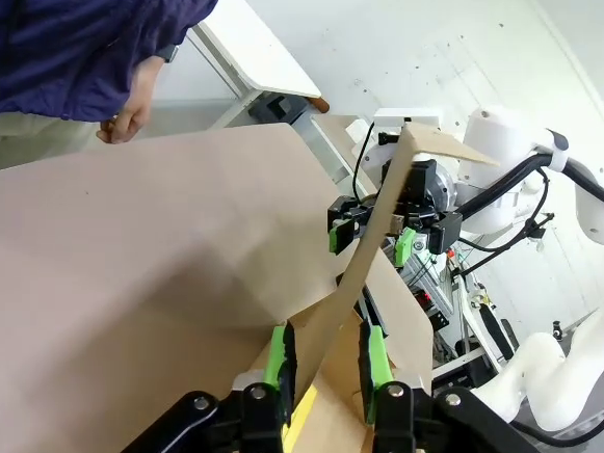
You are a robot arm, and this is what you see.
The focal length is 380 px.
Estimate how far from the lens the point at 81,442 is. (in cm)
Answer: 18.2cm
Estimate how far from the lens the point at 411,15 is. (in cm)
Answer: 264.3cm
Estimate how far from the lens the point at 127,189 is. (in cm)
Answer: 34.2cm
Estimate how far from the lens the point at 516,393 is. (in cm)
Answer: 64.8cm
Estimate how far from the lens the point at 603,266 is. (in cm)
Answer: 276.3cm
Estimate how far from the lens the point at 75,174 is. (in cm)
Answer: 29.6cm
